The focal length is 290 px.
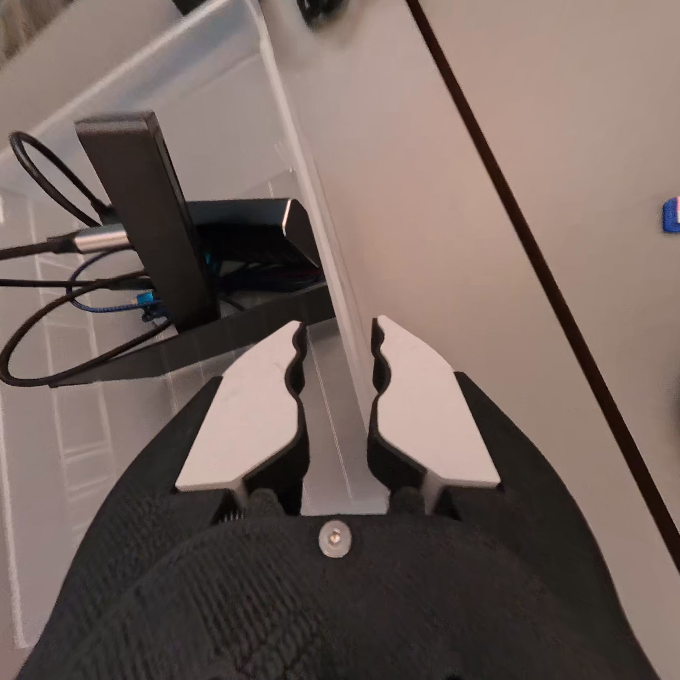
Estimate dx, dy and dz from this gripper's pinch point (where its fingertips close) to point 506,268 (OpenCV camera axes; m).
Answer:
(0.111, -0.040, 0.043)

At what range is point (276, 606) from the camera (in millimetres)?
43

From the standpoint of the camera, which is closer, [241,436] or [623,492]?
[241,436]

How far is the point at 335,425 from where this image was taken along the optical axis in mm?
212

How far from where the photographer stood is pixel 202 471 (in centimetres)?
6.5

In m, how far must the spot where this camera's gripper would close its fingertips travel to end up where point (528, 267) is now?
0.135

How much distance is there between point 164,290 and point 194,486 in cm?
12.5

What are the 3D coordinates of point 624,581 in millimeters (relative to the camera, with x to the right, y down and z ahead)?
(159, 135, 160)

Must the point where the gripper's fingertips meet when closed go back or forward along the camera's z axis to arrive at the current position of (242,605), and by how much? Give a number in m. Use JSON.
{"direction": "back", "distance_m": 0.102}

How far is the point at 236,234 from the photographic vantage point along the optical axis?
162 millimetres

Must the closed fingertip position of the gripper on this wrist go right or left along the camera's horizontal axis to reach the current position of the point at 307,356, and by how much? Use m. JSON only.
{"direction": "left", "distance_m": 0.024}

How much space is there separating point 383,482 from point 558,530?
37mm

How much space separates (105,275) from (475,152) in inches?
12.12

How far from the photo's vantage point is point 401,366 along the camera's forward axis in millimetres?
98

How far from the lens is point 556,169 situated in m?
0.208

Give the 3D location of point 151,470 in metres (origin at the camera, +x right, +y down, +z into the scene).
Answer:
(-0.043, 0.030, 0.065)

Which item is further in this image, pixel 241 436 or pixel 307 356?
pixel 307 356

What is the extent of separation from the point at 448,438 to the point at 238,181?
268mm

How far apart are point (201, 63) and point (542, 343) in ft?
0.849

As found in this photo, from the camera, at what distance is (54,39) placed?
1.099 feet

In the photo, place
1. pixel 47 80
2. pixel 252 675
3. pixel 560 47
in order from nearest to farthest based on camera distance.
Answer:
pixel 252 675 < pixel 560 47 < pixel 47 80

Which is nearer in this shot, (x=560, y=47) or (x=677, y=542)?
(x=677, y=542)

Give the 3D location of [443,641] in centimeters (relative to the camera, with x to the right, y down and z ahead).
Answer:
(1.4, 4.2, 3.9)

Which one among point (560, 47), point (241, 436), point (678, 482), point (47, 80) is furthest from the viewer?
point (47, 80)

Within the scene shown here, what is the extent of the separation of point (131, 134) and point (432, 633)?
0.165 m

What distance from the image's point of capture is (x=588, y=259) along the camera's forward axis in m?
0.199

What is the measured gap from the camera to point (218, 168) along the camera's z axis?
0.842ft
